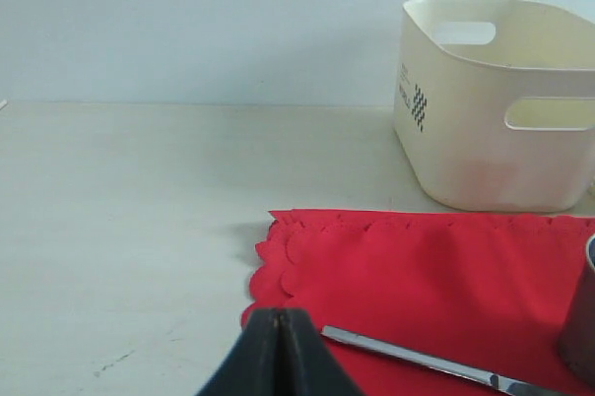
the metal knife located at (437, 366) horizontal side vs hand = Right
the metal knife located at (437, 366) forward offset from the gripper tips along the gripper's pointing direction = 151 millimeters
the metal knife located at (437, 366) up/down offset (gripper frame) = 124 millimeters down
